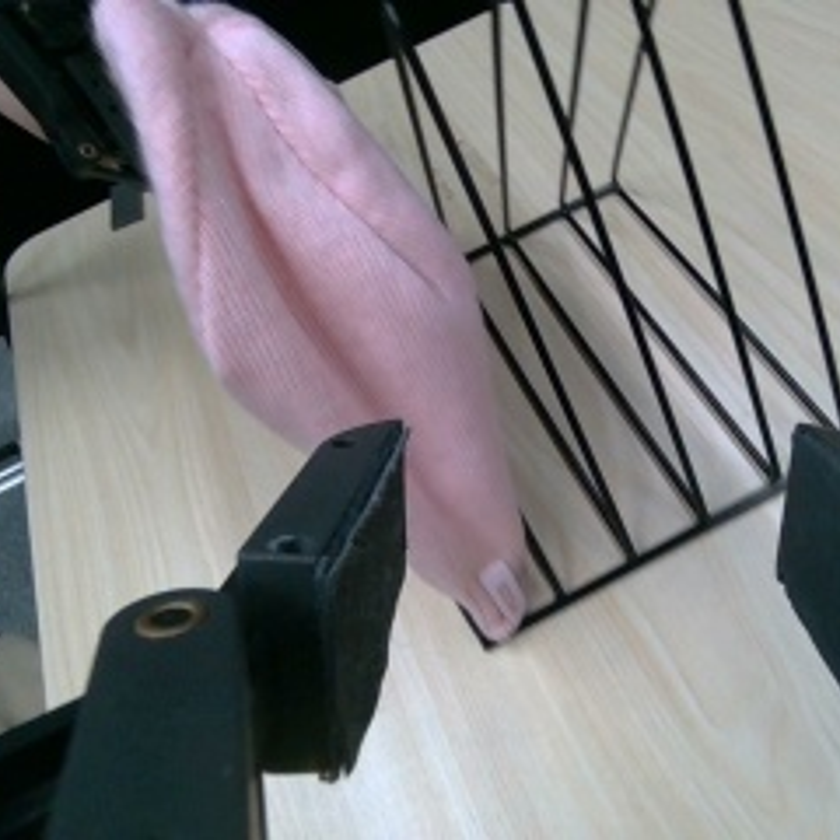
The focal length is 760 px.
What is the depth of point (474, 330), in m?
0.204
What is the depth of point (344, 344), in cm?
19.0
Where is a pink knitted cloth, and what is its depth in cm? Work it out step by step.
Pixel: (316, 264)
Edge pixels: (225, 379), (432, 218)
Apparent size = sqrt((432 - 225)^2 + (379 - 218)^2) = 262 px
True size ≈ 6.4 cm
Depth = focal length * true size / apparent size = 760 * 6.4 / 262 = 18.6 cm
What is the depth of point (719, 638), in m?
0.268
